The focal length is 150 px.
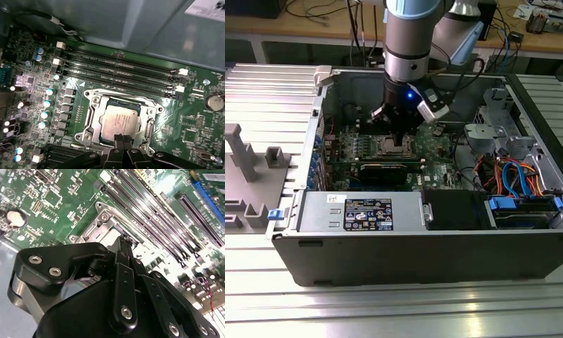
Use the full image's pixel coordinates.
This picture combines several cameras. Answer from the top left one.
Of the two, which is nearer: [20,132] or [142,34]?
[142,34]

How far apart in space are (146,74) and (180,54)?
4.5 centimetres

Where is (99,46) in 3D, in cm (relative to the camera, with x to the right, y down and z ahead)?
(-1.7, -4.9, 18.6)

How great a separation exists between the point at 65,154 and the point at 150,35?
0.548 feet

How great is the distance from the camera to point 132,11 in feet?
0.33

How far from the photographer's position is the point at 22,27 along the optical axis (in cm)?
18.5

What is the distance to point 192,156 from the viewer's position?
183mm

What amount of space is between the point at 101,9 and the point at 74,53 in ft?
0.28

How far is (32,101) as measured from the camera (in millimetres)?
184

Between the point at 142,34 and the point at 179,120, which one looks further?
the point at 179,120

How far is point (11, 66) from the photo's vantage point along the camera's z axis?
0.18 m

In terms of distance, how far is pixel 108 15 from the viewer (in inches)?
4.59

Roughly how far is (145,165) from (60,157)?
0.13 metres

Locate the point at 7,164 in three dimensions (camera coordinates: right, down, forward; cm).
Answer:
(-13.2, 10.0, 18.2)

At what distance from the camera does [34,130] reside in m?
0.18

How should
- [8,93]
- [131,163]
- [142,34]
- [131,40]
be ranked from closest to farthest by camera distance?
[131,163]
[142,34]
[131,40]
[8,93]

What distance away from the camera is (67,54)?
0.18 meters
